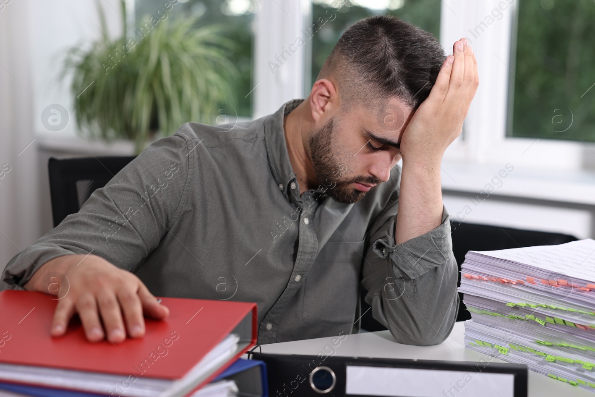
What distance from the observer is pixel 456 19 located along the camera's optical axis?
207 cm

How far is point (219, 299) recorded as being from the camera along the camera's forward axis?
1183 mm

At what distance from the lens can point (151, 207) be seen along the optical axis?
3.71 feet

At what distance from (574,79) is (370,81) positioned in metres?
1.07

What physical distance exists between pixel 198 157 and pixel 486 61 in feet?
4.12

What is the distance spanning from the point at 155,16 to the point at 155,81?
59cm

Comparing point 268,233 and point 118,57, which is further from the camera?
point 118,57

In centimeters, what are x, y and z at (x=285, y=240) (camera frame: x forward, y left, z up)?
(122, 3, -9)

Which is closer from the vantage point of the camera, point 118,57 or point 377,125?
point 377,125

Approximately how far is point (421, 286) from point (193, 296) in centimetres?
45

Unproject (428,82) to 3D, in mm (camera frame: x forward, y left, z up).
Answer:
(1166, -260, 230)

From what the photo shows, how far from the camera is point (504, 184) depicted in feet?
5.92

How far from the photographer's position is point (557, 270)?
85 centimetres

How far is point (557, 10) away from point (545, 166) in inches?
20.5

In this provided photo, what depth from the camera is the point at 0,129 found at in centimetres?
281

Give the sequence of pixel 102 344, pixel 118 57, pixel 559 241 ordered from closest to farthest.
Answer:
pixel 102 344
pixel 559 241
pixel 118 57

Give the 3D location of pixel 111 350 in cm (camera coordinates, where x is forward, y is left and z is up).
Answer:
(60, 19, -15)

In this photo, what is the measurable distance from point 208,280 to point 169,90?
62.9 inches

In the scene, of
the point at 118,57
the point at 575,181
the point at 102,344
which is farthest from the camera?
the point at 118,57

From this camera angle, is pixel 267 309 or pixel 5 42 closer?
pixel 267 309

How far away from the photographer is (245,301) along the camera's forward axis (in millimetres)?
1184

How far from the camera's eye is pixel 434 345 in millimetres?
1000

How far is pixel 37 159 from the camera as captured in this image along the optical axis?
9.79 ft
